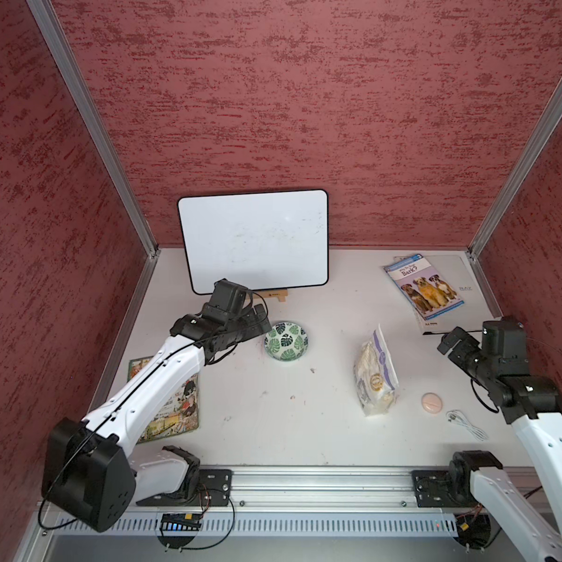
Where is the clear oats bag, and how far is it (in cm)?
(377, 381), 76.7 cm
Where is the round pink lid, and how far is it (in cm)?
(432, 402), 87.1 cm
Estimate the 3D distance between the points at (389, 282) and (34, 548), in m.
1.081
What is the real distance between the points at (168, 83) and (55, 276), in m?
0.537
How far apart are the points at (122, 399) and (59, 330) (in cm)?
46.7
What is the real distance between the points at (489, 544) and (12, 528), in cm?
95.6
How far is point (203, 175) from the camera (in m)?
1.045
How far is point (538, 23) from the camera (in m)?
0.749
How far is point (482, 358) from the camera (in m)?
0.645
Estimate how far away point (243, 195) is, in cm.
91.8
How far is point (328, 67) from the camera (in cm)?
80.6
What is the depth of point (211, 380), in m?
0.909
